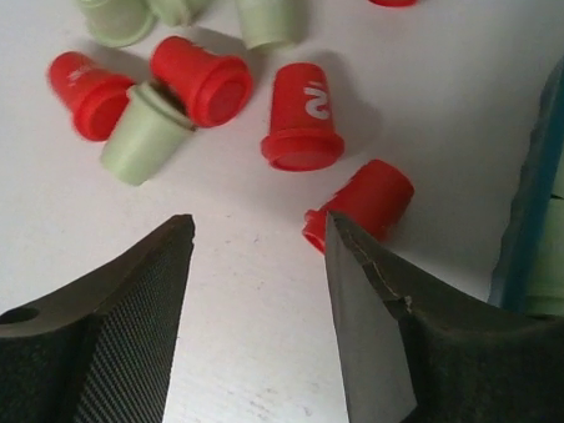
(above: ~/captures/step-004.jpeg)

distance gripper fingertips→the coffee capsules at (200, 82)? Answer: 8.6 cm.
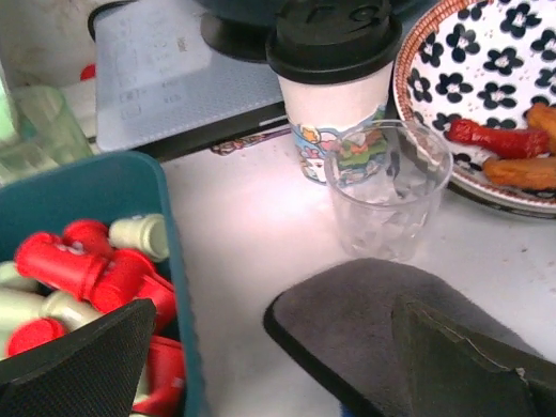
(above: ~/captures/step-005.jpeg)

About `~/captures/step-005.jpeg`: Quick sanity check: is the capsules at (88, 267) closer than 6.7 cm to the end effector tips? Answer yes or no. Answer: No.
